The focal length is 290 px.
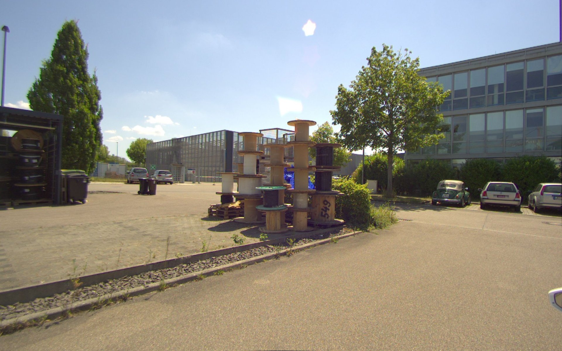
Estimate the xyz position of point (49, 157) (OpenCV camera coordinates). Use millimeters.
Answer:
(-10710, -901, 13180)

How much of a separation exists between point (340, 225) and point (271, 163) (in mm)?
2634

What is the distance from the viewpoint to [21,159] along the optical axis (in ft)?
37.2

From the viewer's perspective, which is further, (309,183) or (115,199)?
(115,199)

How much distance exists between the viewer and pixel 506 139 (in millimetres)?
22890

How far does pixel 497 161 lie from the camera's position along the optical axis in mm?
23166

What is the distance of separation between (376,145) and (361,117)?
450cm

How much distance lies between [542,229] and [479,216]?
2.51 metres

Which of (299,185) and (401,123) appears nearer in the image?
(299,185)

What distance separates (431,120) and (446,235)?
46.3ft

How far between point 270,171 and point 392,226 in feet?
13.5

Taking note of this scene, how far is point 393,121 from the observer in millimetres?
19809

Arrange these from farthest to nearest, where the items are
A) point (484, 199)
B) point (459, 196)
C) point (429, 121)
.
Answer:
point (429, 121)
point (459, 196)
point (484, 199)

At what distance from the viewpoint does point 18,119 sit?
483 inches

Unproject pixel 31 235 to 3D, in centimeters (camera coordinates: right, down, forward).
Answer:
(-528, 116, 605)

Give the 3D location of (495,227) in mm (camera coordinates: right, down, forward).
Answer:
(6867, 1555, 9293)

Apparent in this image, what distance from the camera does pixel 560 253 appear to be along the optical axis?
19.7ft

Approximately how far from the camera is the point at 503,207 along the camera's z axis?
50.6ft

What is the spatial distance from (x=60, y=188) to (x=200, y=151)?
149 ft

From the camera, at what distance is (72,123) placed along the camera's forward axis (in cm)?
1545

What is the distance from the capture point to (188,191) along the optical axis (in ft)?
64.5

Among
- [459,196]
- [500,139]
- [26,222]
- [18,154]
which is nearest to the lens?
[26,222]

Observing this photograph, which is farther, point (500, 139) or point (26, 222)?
point (500, 139)
